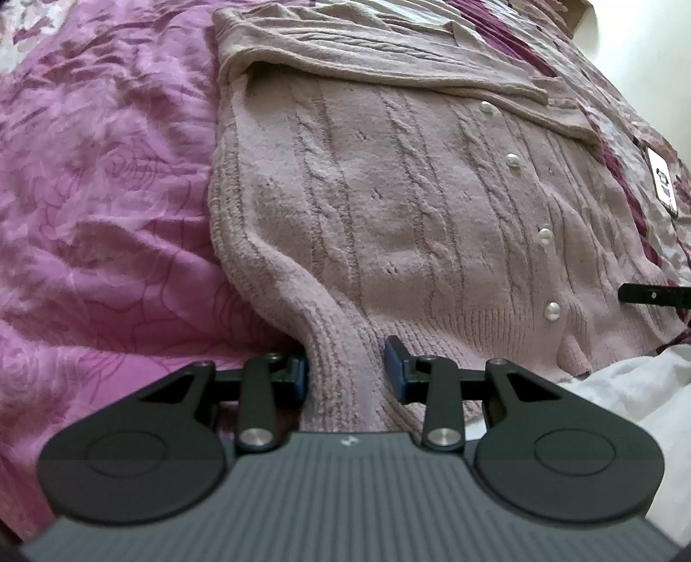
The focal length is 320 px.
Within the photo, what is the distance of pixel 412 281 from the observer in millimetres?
186

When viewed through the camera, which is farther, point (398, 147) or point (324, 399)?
point (398, 147)

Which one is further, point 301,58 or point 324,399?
point 301,58

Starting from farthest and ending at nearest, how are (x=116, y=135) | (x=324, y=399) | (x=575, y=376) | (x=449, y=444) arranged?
(x=575, y=376) → (x=116, y=135) → (x=324, y=399) → (x=449, y=444)

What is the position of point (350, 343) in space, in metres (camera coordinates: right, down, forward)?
(0.000, 0.030, 0.120)

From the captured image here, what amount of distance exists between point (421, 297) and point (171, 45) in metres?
0.32

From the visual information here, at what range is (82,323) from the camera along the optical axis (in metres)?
0.11

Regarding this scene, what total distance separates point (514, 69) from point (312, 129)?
339 millimetres

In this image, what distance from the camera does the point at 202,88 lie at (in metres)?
0.20

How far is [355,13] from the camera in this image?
31.4 cm

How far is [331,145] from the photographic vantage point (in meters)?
0.21

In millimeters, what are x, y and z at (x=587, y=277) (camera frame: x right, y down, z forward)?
(217, 11, 235)

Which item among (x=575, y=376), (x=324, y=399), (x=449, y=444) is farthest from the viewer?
(x=575, y=376)

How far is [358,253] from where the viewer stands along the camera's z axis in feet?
0.59

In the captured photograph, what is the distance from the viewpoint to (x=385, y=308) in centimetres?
17.8

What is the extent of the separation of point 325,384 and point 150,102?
22.3 cm

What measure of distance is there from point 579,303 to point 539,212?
0.281ft

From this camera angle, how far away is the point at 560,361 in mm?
207

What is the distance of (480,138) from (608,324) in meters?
0.21

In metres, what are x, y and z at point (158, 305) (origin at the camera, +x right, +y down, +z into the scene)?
(-0.085, 0.018, 0.124)

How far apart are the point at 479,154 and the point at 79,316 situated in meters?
0.29

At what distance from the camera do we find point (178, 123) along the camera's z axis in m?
0.18
